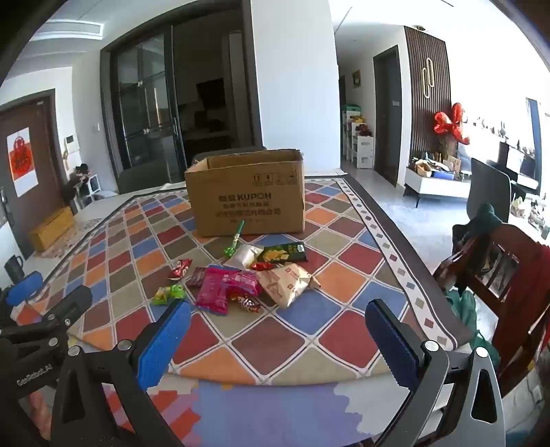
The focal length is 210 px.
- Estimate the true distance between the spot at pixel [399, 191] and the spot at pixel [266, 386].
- about 294.0 centimetres
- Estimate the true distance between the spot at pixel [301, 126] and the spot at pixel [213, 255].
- about 135.9 centimetres
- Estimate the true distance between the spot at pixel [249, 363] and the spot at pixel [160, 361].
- about 16.6 centimetres
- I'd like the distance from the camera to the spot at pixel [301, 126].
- about 141.3 centimetres
